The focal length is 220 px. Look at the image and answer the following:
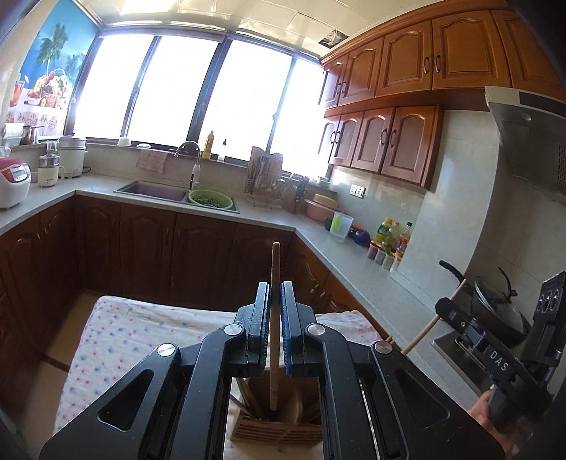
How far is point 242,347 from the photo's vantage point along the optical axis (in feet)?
0.24

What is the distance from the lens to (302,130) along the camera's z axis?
6.090ft

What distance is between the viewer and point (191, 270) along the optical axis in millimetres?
1270

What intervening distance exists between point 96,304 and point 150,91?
1.83 metres

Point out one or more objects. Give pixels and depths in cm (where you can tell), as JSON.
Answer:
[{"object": "cloth-covered counter", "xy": [148, 329], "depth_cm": 39.1}, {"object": "slatted wooden holder", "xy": [272, 433]}]

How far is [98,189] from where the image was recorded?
3.252 ft

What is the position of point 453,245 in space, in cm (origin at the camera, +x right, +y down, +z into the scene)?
(71.8, 5.3, 64.4)

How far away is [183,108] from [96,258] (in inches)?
53.53

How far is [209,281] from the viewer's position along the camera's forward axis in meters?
1.33

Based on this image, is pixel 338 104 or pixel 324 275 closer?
pixel 324 275

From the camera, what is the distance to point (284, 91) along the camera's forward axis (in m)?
1.67

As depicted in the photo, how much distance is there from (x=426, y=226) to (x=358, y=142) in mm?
728

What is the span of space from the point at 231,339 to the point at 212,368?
17mm

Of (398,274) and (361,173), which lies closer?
(398,274)

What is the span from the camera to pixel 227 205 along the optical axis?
1400mm

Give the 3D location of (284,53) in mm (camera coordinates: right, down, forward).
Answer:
(113, -1651, 1513)

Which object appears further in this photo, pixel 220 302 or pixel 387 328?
pixel 220 302

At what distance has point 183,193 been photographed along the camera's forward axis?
1420mm
